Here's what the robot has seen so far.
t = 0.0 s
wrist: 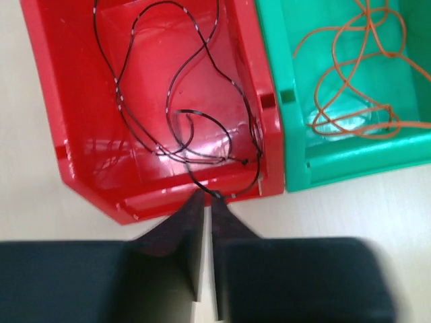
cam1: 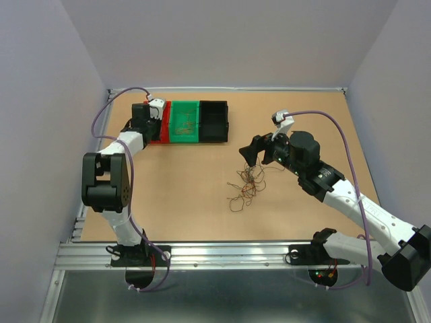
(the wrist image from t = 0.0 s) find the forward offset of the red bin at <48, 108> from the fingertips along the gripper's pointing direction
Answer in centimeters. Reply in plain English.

Along where the gripper points, the separation between its tips and the red bin at <48, 108> is 3.2 centimetres.

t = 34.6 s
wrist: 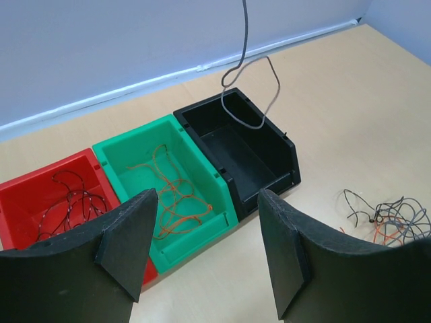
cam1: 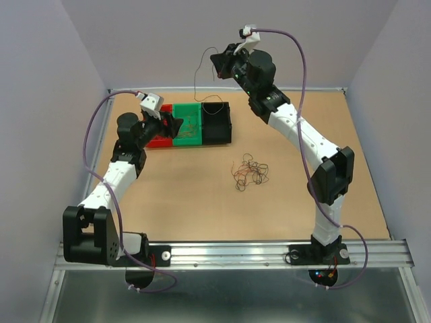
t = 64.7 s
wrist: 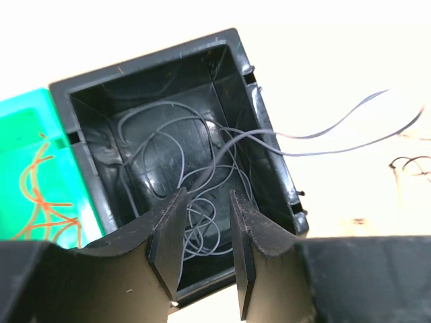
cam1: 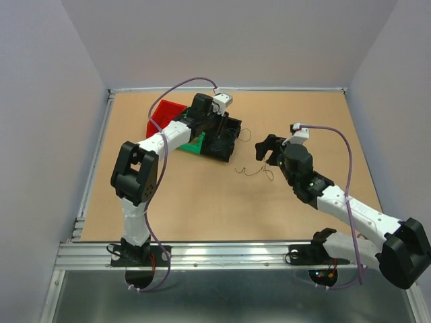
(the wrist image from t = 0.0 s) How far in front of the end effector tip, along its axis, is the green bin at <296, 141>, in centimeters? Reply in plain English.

The axial distance from the jaws to the green bin at <296, 141> is 1.3 centimetres.

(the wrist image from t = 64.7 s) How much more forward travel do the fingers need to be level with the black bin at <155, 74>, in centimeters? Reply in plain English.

Projected onto the approach axis, the distance from the fingertips to the black bin at <155, 74> comes to 7.3 centimetres.

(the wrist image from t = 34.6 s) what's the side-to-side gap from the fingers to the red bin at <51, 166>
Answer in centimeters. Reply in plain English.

The side-to-side move that centers the gripper on the red bin at <51, 166> is 19.9 centimetres left.

